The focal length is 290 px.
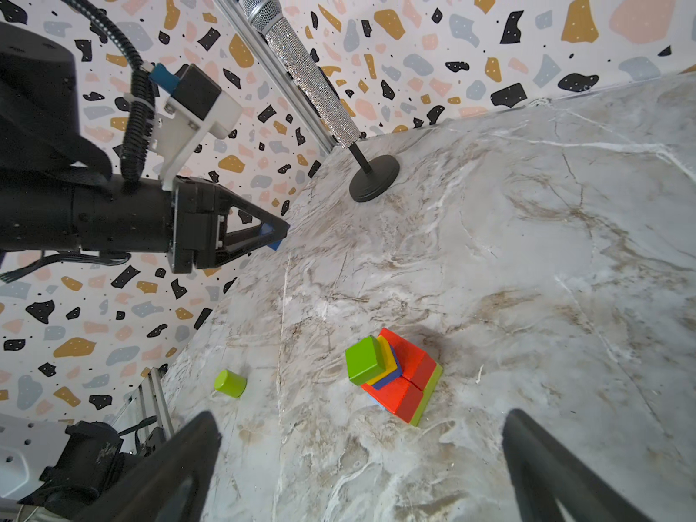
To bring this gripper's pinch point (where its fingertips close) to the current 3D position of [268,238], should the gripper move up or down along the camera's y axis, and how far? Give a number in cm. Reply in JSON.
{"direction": "up", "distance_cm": 7.0}

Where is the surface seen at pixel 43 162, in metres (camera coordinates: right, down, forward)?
(-0.183, -0.056, 0.185)

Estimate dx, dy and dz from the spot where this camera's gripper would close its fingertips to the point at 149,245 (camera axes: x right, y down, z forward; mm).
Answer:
(-159, -61, 144)

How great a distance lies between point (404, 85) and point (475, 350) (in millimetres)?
526

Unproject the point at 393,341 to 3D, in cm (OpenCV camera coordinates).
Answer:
(4.8, 7.8, 30.1)

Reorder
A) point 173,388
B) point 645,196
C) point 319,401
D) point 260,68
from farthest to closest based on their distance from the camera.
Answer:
point 260,68, point 173,388, point 319,401, point 645,196

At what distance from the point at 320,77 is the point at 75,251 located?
37.4cm

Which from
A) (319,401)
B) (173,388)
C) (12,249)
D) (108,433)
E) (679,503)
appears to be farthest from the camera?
(173,388)

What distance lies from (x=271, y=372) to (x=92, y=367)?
0.487 metres

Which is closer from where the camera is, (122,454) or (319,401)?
(319,401)

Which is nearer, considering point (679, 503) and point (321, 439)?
point (679, 503)

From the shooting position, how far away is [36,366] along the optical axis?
614mm

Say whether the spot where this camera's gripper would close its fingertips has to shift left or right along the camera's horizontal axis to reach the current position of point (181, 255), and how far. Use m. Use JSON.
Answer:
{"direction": "left", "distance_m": 0.129}

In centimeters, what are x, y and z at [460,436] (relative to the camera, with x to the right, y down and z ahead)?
(10.0, 14.5, 25.6)

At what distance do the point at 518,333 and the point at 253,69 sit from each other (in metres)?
0.822

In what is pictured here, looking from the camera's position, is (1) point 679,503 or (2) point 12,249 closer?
(1) point 679,503

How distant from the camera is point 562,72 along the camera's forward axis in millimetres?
420

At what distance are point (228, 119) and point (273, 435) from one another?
0.350 m

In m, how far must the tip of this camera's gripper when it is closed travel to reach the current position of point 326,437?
0.280

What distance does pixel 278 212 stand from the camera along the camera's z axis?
86.0 centimetres

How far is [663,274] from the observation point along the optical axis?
231 mm

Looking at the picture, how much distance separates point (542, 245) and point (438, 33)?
392mm

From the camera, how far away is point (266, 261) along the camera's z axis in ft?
2.279

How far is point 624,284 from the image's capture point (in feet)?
0.800

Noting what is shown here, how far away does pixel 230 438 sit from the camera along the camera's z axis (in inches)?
17.02

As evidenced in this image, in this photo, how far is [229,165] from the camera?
76.7 cm

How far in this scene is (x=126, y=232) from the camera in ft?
0.738
